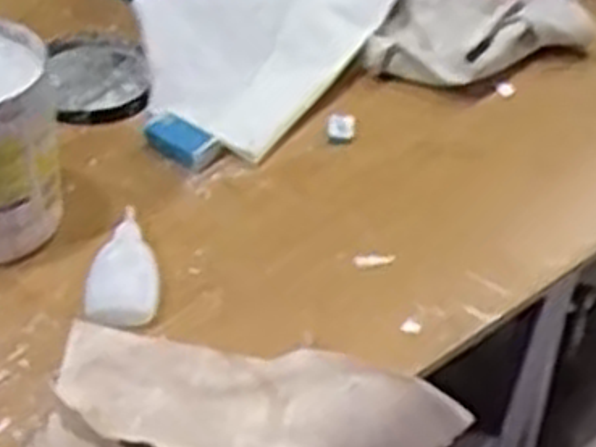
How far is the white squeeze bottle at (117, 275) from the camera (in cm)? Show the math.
Edge pixels: (132, 207), (116, 328)
Real span: about 7.2 cm
Span in pixels = sqrt((132 - 116)^2 + (328 - 207)^2) = 122 px
Focal length: about 1160 px
Distance = focal length * real span / span in pixels = 1160 * 7.2 / 122 = 68.5 cm
